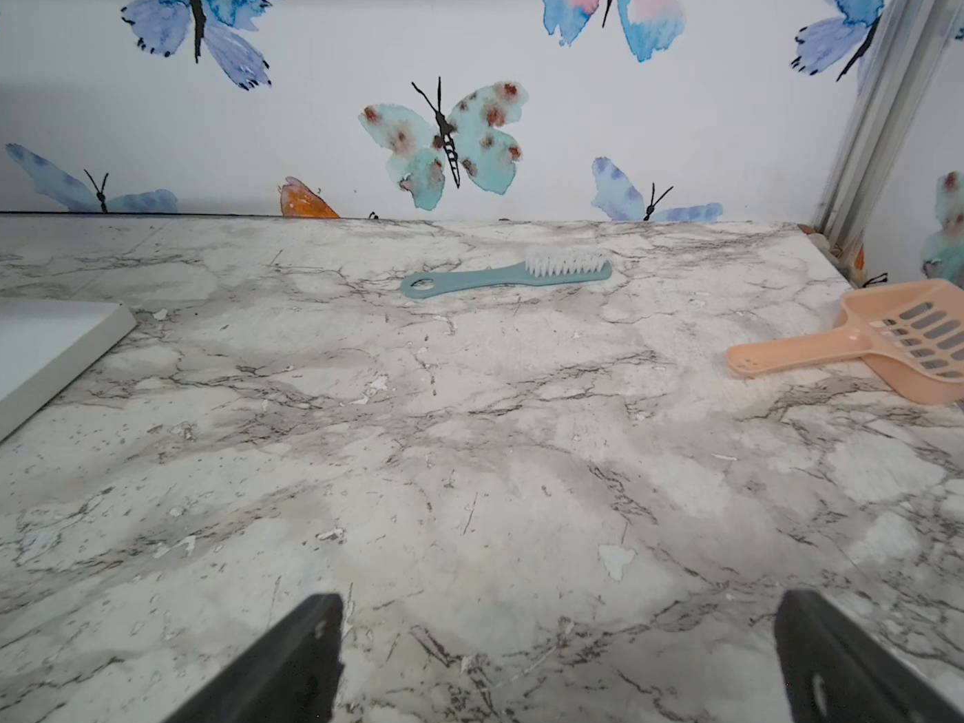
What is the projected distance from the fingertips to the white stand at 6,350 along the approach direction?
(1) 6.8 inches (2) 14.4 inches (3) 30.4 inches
1

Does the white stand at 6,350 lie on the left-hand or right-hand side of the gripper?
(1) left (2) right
1

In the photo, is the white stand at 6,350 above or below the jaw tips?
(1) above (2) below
1

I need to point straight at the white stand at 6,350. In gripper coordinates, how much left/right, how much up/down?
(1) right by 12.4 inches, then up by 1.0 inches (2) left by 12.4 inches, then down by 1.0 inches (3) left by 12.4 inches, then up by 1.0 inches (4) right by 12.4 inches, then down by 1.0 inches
2

